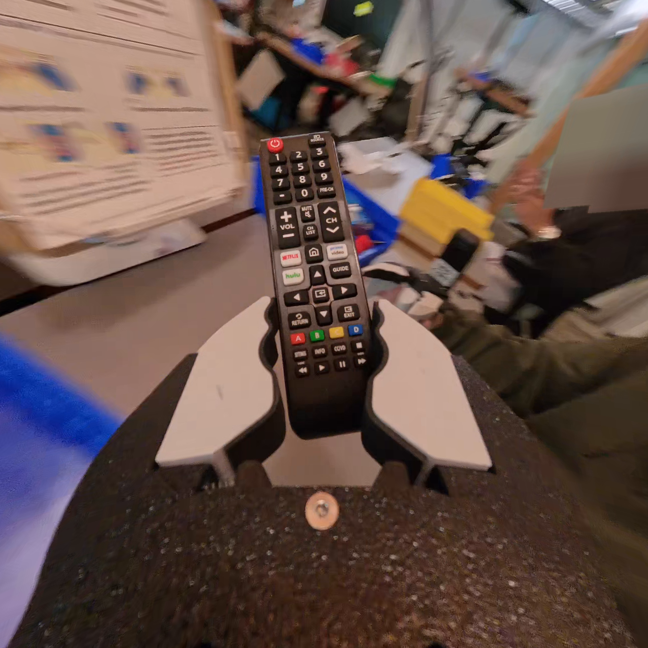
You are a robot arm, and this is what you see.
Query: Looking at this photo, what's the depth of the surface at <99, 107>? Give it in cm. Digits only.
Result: 25.9
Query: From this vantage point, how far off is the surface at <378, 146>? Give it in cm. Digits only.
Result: 145.5
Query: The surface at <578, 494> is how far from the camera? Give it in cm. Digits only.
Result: 32.7
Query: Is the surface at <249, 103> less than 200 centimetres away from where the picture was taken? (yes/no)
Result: no
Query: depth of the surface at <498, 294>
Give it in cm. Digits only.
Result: 104.9
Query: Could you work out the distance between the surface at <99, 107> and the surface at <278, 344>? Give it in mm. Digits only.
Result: 302
